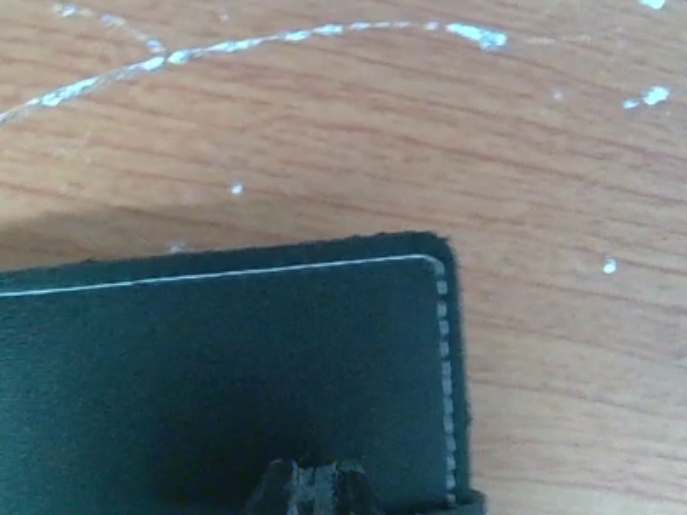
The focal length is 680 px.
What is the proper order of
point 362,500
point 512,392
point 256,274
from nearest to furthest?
point 362,500 → point 256,274 → point 512,392

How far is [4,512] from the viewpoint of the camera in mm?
92

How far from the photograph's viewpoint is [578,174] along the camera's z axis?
124 mm

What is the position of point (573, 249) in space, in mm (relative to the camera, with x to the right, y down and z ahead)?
(41, -1, 124)

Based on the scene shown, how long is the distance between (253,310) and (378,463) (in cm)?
2.9

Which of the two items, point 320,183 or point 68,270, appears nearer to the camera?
point 68,270

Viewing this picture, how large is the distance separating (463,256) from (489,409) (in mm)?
27

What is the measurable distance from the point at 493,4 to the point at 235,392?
0.080 meters

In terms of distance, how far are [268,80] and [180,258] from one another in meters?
0.036

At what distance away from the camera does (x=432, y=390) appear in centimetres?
10.1

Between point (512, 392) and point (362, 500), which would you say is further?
point (512, 392)

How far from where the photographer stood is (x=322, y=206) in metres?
0.115

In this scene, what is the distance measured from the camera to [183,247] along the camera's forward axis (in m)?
0.111

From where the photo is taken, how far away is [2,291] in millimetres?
93

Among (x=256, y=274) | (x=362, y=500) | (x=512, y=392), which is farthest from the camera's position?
(x=512, y=392)

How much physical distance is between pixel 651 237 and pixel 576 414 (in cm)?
3.5

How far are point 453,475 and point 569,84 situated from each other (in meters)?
0.072

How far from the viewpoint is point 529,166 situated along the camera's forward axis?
0.122m

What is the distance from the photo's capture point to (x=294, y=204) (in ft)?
0.376

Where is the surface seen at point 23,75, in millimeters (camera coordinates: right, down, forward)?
(-52, -29, 107)

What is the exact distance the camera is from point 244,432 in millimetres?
97

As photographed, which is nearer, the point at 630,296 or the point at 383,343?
the point at 383,343

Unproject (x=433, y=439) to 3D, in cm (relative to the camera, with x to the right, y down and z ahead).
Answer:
(1.3, 2.7, 10.1)
